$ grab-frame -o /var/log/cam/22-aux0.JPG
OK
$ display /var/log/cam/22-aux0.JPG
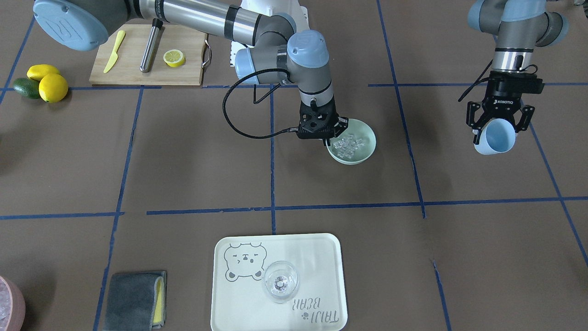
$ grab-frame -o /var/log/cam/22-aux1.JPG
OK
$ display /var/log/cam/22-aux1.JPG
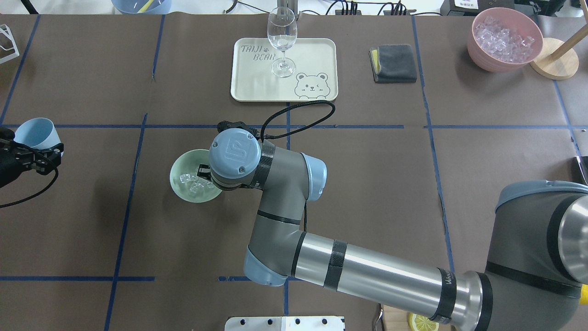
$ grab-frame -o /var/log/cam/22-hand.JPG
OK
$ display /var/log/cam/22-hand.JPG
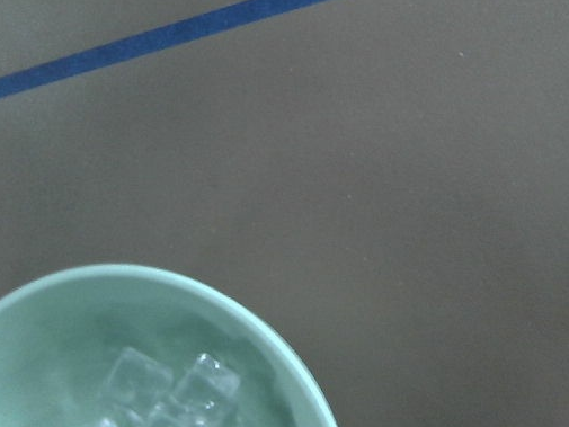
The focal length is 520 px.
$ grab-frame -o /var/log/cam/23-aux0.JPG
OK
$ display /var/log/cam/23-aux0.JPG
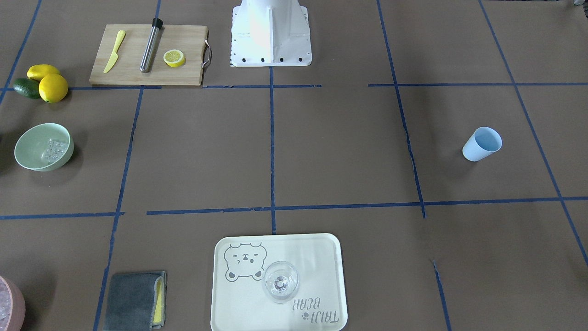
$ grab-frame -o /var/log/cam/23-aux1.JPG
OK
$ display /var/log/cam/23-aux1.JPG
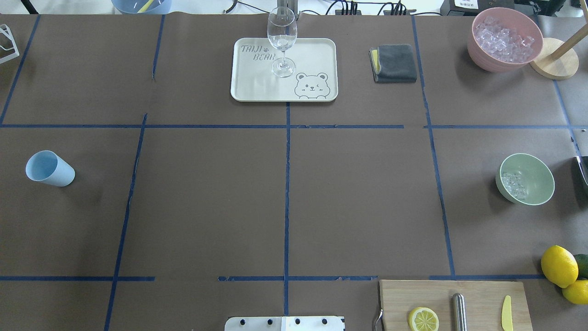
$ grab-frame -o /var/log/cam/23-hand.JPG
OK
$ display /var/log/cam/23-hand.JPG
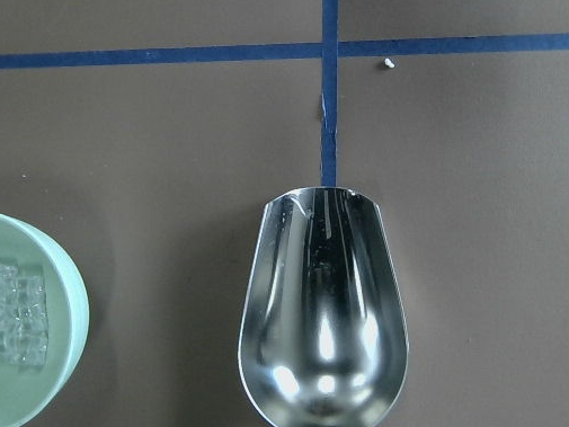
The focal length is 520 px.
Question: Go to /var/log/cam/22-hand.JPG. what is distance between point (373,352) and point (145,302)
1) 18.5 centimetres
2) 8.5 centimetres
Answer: 2) 8.5 centimetres

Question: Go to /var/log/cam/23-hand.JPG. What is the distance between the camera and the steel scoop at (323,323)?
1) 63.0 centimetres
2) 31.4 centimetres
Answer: 2) 31.4 centimetres

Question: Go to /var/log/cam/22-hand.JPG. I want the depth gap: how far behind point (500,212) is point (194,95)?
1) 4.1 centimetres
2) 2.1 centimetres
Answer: 1) 4.1 centimetres

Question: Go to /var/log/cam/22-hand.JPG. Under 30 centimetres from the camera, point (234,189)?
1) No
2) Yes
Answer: 2) Yes

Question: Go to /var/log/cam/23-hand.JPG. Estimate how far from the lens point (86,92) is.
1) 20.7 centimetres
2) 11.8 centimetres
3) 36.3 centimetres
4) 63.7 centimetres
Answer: 3) 36.3 centimetres

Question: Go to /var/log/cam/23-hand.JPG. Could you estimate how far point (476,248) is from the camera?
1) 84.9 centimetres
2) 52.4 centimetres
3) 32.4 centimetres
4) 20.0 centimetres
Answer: 3) 32.4 centimetres

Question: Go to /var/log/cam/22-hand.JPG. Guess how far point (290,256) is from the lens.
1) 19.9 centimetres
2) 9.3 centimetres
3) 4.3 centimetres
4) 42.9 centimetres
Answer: 1) 19.9 centimetres

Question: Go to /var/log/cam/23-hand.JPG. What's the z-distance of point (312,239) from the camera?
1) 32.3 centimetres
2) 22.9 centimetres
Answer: 1) 32.3 centimetres

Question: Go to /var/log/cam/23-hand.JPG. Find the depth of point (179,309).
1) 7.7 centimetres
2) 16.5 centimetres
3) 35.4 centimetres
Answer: 3) 35.4 centimetres

